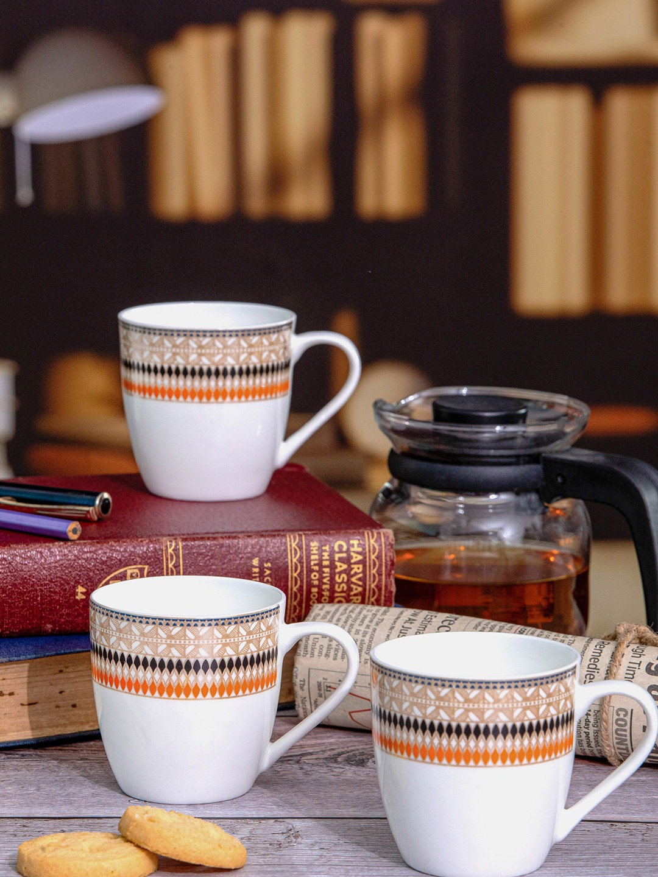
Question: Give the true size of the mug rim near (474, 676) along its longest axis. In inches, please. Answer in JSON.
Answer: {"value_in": 3.0}

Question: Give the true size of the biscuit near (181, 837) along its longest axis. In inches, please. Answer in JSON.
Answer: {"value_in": 1.9}

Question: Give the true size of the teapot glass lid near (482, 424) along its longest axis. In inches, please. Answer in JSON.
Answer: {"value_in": 4.1}

